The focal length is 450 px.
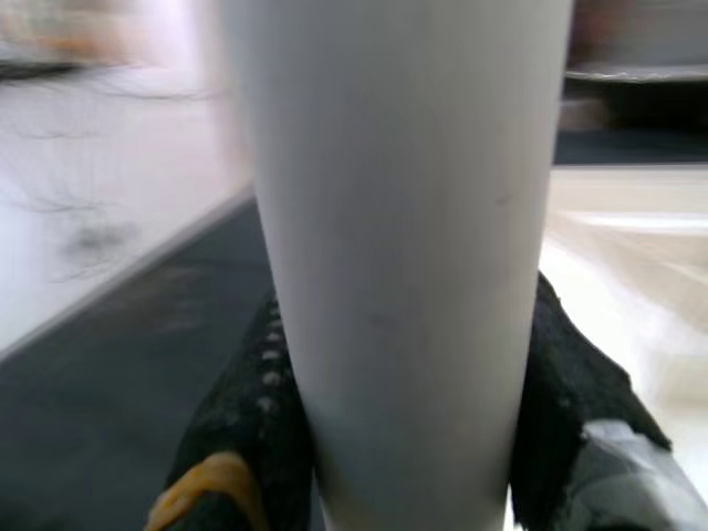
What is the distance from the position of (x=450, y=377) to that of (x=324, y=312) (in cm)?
1.7

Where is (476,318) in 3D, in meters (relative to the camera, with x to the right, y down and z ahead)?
(0.014, 0.007, 0.052)

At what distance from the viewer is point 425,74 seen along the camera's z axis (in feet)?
0.143

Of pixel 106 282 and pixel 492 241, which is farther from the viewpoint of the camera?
pixel 106 282

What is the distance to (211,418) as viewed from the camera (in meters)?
0.058

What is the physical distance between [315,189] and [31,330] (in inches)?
13.94

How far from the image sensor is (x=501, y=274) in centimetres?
5.2

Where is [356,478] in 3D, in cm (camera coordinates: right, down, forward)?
(0.0, 3.1, 6.3)

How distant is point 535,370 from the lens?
0.202ft

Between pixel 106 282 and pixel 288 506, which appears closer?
pixel 288 506

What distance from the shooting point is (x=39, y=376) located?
277mm

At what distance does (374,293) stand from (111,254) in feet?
1.334

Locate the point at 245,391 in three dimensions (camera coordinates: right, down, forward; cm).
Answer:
(-1.5, 1.8, 6.0)

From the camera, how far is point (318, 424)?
0.204ft

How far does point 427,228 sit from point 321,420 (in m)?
0.031

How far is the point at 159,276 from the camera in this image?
36.1cm

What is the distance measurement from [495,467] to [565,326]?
2.3 centimetres

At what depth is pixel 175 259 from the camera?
0.379 metres

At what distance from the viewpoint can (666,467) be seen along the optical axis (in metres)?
0.054
